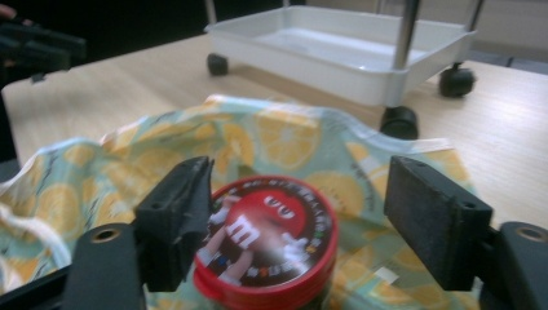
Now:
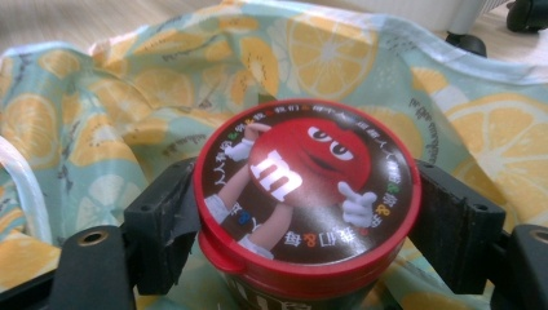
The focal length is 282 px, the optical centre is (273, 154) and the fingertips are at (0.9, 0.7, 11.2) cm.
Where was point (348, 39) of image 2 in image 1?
[298, 125]
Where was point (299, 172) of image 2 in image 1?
[258, 228]
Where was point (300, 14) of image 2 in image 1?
[262, 110]
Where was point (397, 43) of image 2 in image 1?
[334, 125]
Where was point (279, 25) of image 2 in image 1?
[249, 117]
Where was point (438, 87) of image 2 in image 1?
[363, 156]
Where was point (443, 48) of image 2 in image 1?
[362, 129]
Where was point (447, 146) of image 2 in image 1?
[378, 198]
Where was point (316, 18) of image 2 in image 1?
[273, 112]
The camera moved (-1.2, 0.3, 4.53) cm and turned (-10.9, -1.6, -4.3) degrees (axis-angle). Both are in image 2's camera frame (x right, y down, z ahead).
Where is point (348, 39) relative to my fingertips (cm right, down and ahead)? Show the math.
In image 1: (298, 125)
Lens distortion: small
With the camera's turn undone = (298, 125) rotated by (10.9, 1.6, 4.3) degrees = (311, 71)
Parallax in x = 311 - 348 = -37 px
Pixels from centre = 311 - 273 = 38 px
Depth = (focal length * move right - pixels from centre * move ahead) / parallax = (282 * (-1.2) - 38 * 4.53) / (-37) = (-338.4 - 172.14) / (-37) = -510.54 / (-37) = 13.8 cm
Right of the camera = (x - centre x) * depth / focal length = (348 - 273) * 13.8 / 282 = 3.7 cm
Down from the camera = (y - centre y) * depth / focal length = (39 - 154) * 13.8 / 282 = -5.6 cm
From the fingertips = (right, down, depth) - fingertips = (3.7, -5.6, 13.8) - (0.9, 0.7, 11.2) = (2.8, -6.3, 2.6) cm
Between the fingers? no
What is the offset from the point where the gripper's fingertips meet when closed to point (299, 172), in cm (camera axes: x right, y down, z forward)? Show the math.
In image 1: (258, 228)
Lens distortion: small
With the camera's turn undone = (258, 228) rotated by (10.9, 1.6, 4.3) degrees = (263, 172)
Parallax in x = 263 - 299 = -36 px
Pixels from centre = 263 - 273 = -10 px
Depth = (focal length * move right - pixels from centre * move ahead) / parallax = (282 * (-1.2) - (-10) * 4.53) / (-36) = (-338.4 - (-45.3)) / (-36) = -293.1 / (-36) = 8.1 cm
Right of the camera = (x - centre x) * depth / focal length = (299 - 273) * 8.1 / 282 = 0.7 cm
Down from the camera = (y - centre y) * depth / focal length = (172 - 154) * 8.1 / 282 = 0.5 cm
From the fingertips = (right, down, depth) - fingertips = (0.7, 0.5, 8.1) - (0.9, 0.7, 11.2) = (-0.2, -0.2, -3.1) cm
Between the fingers? maybe
